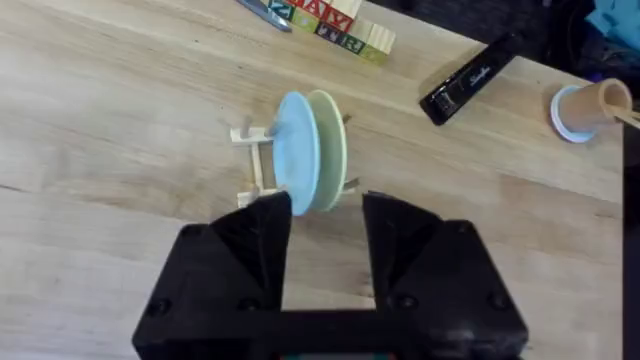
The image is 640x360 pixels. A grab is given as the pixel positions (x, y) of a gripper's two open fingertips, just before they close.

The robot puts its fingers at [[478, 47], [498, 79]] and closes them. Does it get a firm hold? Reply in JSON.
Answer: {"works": true}

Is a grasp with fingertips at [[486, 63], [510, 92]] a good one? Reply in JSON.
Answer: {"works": false, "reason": "finger_hits_object"}

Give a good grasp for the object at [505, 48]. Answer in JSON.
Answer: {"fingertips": [[468, 56], [492, 86]]}

